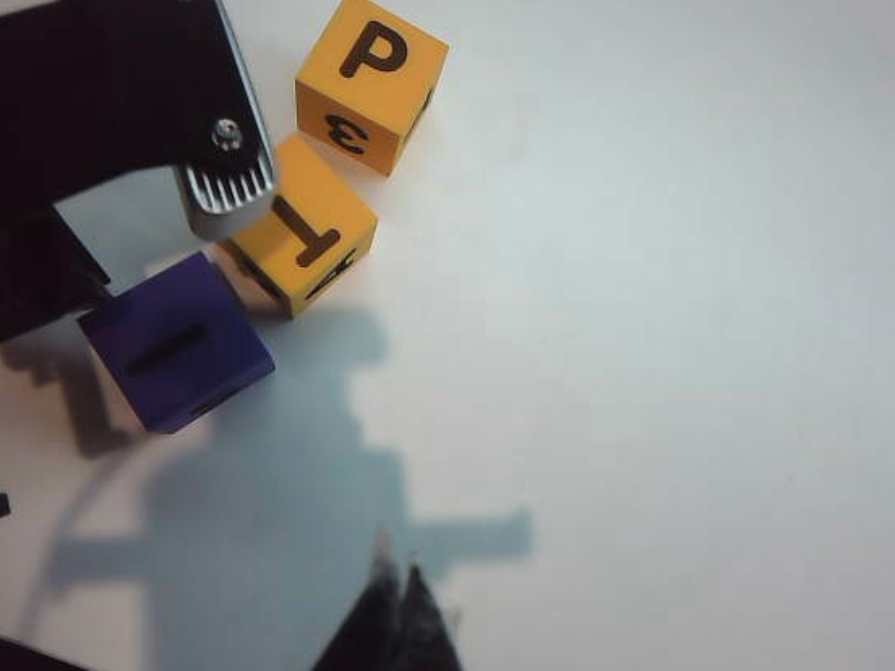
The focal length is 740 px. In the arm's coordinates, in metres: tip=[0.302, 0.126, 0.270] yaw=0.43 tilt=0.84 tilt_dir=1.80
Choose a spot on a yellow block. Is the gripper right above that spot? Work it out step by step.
Yellow block: pixel (368, 76)
Where the gripper would land: (336, 523)
Gap right in the image ≈ 0.000 m
Gap up in the image ≈ 0.187 m
Image right, in the arm's axes = (cos(yaw), sin(yaw)) = (cos(0.43), sin(0.43)) = (0.909, 0.417)
Image up, in the arm's axes = (-sin(yaw), cos(yaw)) = (-0.417, 0.909)
Move = gap right × image right + gap up × image up = 0.000 × (0.909, 0.417) + 0.187 × (-0.417, 0.909) = (-0.078, 0.170) m
New position = tip + move = (0.302, 0.126) + (-0.078, 0.170) = (0.224, 0.296) m
Distance to move = √((-0.078)² + 0.170²) = 0.187 m
Lined up (within 0.02 m)? 0.187 ≥ 0.02, so no
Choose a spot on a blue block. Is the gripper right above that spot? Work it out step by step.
Blue block: pixel (177, 344)
Where the gripper would land: (336, 523)
Gap right in the image ≈ -0.065 m
Gap up in the image ≈ 0.066 m
Image right, in the arm's axes = (cos(yaw), sin(yaw)) = (cos(0.43), sin(0.43)) = (0.909, 0.417)
Image up, in the arm's axes = (-sin(yaw), cos(yaw)) = (-0.417, 0.909)
Move = gap right × image right + gap up × image up = -0.065 × (0.909, 0.417) + 0.066 × (-0.417, 0.909) = (-0.087, 0.033) m
New position = tip + move = (0.302, 0.126) + (-0.087, 0.033) = (0.215, 0.159) m
Distance to move = √((-0.087)² + 0.033²) = 0.093 m
Lined up (within 0.02 m)? 0.093 ≥ 0.02, so no
